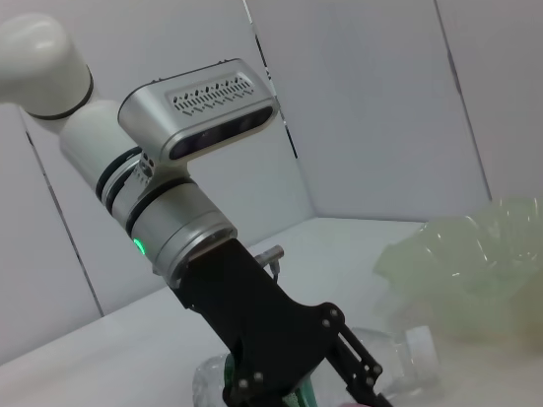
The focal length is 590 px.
the point at 296,406 to the point at 265,74 straight line (inches): 27.9
the point at 517,108 distance to camera (inches): 25.0
the point at 488,282 distance from viewpoint (inches): 22.0
depth at the point at 265,74 (inches): 40.3
est. distance the point at 478,321 to the point at 267,70 (inches): 26.0
the point at 517,108–the point at 368,347 distance (inches): 13.7
